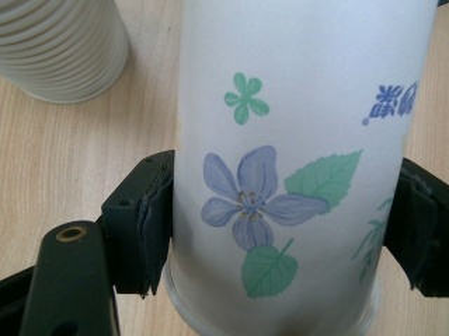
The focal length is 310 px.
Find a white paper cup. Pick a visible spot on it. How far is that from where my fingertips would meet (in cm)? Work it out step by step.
Where the fingertips would meet: pixel (268, 173), depth ≈ 11.2 cm
White paper cup: pixel (302, 67), depth ≈ 5.6 cm
Ahead = object depth − fingertip depth = 5.6 − 11.2 = -5.6 cm
Right of the fingertips ≈ 0.1 cm
Down from the fingertips ≈ -2.0 cm
Distance = √(ahead² + right² + down²) = √((-5.6)² + 0.1² + (-2.0)²) = 5.9 cm
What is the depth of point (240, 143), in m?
0.064
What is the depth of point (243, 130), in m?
0.063
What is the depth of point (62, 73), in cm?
14.5
